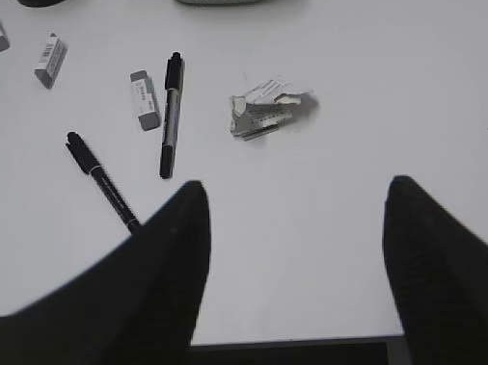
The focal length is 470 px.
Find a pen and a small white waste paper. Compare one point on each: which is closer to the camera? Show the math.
Pen: at (176, 62), depth ≈ 45.7 cm
Small white waste paper: at (258, 112), depth ≈ 40.7 cm
Compare the depths: 40.7 < 45.7
Closer to the camera: small white waste paper
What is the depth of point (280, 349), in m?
0.313
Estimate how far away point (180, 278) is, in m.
0.095
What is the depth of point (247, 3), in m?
0.518
